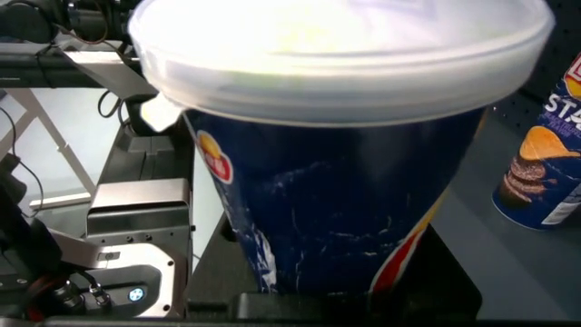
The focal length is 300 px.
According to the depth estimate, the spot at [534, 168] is 0.261 metres from the camera.
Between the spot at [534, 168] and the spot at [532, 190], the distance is 0.023 metres.
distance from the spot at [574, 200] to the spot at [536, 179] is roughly 0.033 metres
